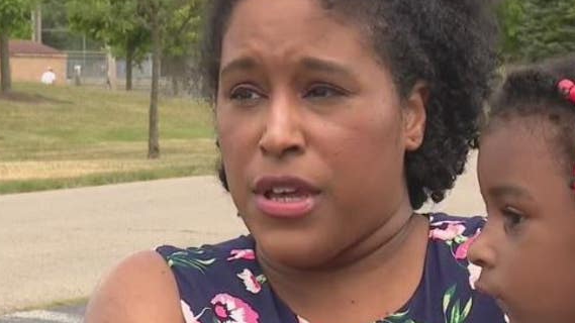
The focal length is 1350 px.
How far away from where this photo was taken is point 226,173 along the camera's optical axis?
6.88ft

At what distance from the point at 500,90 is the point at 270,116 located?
0.35 m

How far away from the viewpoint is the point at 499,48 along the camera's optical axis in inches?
96.1

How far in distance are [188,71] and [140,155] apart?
2006 centimetres

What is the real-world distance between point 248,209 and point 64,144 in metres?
25.4

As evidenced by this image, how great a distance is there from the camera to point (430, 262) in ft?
7.24

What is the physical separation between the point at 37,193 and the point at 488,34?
40.7 feet

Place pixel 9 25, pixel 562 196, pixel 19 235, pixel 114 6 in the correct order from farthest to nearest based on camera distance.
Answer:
pixel 9 25 → pixel 114 6 → pixel 19 235 → pixel 562 196

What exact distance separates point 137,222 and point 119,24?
11709mm

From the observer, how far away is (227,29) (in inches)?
84.0

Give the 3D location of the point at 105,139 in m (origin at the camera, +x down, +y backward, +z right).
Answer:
(-0.48, -29.70, -3.98)

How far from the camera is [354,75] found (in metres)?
2.06

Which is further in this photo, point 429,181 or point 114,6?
point 114,6

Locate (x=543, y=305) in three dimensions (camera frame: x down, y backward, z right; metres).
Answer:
(0.18, -1.72, 0.33)

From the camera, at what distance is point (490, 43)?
2.37 m

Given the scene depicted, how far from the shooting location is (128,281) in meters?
2.00

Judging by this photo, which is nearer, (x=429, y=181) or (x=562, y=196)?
(x=562, y=196)

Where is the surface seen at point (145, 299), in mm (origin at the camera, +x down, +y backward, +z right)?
(202, -1980, -209)

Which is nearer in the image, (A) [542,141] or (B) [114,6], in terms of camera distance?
(A) [542,141]

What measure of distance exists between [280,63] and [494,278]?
1.59 feet

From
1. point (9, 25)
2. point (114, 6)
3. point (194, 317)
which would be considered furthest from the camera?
point (9, 25)

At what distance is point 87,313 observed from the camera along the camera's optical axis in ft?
6.61

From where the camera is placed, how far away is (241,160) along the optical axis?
2.03 m
